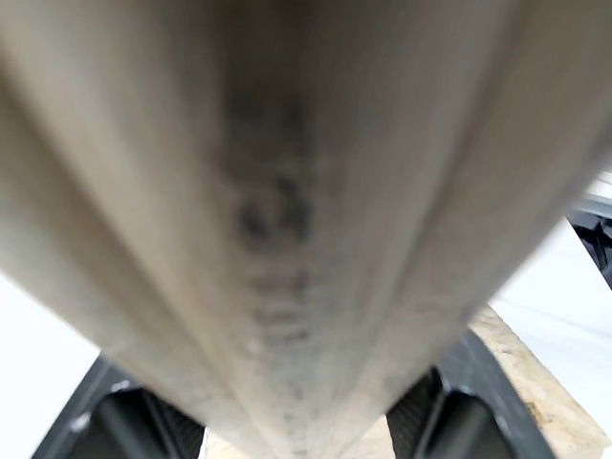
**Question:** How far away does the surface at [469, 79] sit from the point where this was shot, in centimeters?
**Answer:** 3.0

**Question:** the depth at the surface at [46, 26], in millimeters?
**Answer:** 28

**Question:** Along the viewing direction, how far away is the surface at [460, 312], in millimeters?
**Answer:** 49

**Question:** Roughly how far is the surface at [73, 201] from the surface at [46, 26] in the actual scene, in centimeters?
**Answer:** 1.8

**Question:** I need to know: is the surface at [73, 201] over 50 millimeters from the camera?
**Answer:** no

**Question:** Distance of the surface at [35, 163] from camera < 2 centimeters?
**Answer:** no

